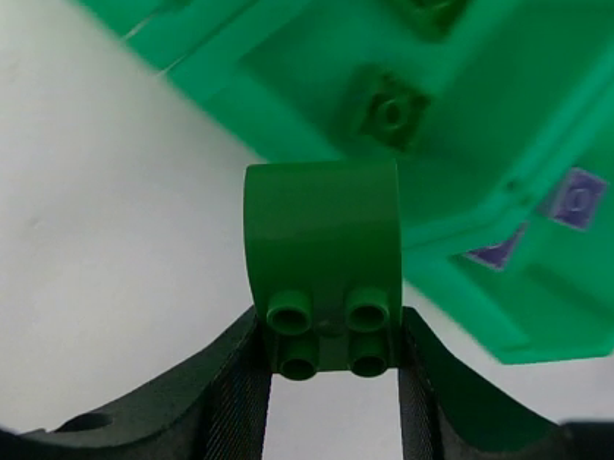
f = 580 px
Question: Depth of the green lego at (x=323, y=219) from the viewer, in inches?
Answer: The range from the camera to the green lego at (x=323, y=219) is 4.4 inches.

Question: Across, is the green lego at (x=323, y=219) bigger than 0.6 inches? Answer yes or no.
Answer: Yes

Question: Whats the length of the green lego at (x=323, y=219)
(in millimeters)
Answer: Lengthwise, the green lego at (x=323, y=219) comes in at around 46 millimeters.

